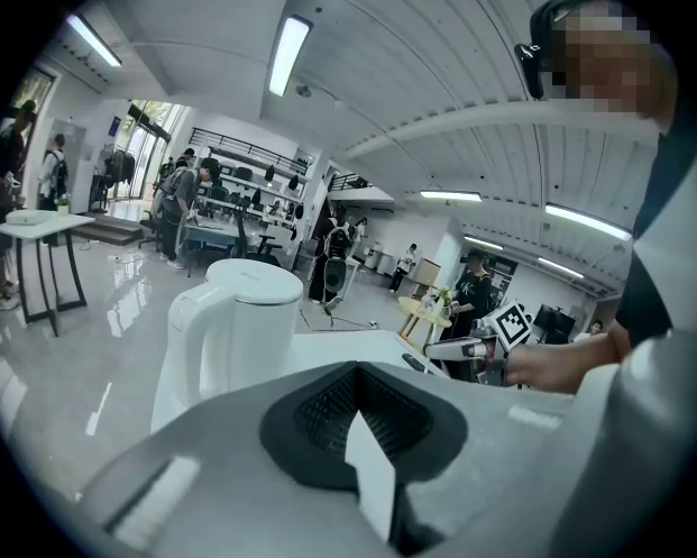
### I'd like to know how much farther the point at 432,176 is than the point at 413,311 from where the camera is. (Unit: m) Round it.
1.3 m

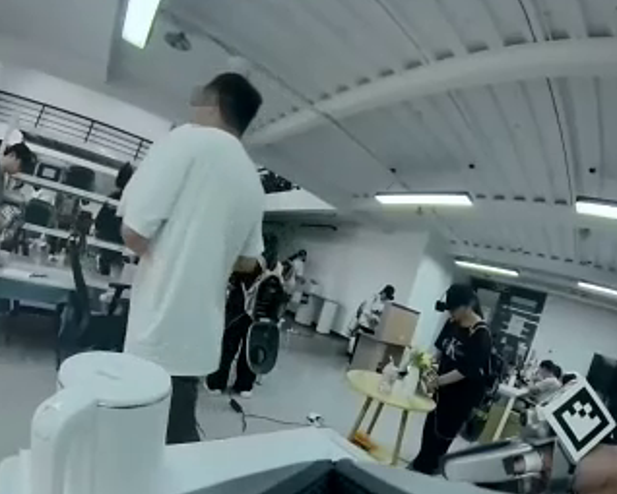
### I'd like to know how much farther the point at 418,173 is than the point at 90,295 from where the camera is. (Unit: m) Round it.
1.2 m

